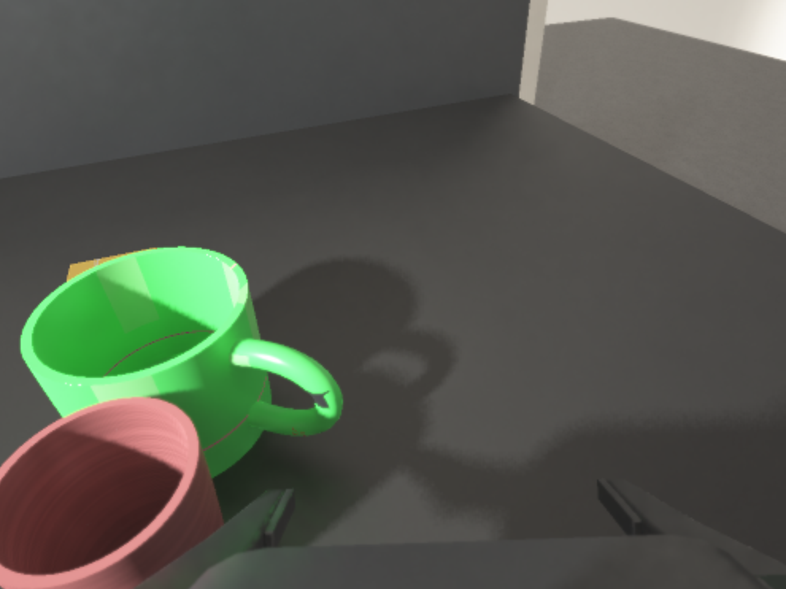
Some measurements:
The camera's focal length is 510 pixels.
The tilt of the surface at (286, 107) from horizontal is 90 deg.
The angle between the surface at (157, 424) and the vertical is 2 deg.
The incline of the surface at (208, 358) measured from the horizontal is 89 deg.
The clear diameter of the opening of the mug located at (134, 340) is 7.0 cm.
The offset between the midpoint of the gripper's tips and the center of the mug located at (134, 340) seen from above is 12.6 cm.
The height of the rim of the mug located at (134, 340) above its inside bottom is 5.8 cm.
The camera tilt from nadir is 50 deg.
